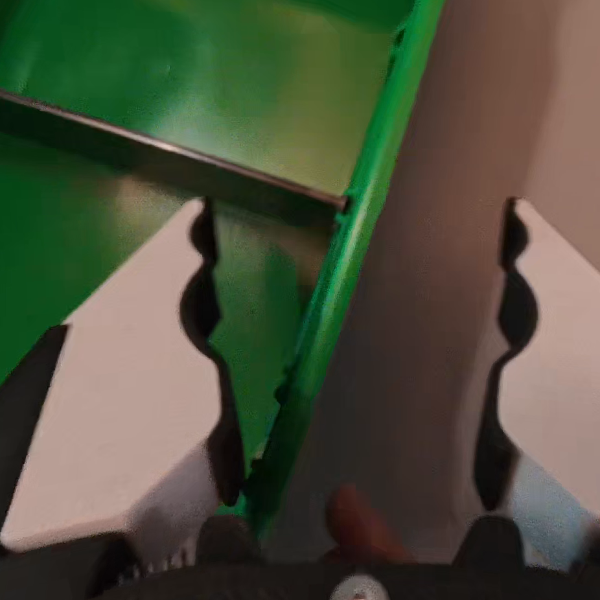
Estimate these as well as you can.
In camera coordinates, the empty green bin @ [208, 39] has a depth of 21.2 cm.
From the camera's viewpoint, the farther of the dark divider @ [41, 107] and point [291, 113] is point [291, 113].
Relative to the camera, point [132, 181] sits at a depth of 21.6 cm.
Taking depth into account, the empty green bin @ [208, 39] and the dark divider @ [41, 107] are 9.1 cm apart.
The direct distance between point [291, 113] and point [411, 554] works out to 17.7 cm.
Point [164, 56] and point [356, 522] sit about 20.0 cm from each other.
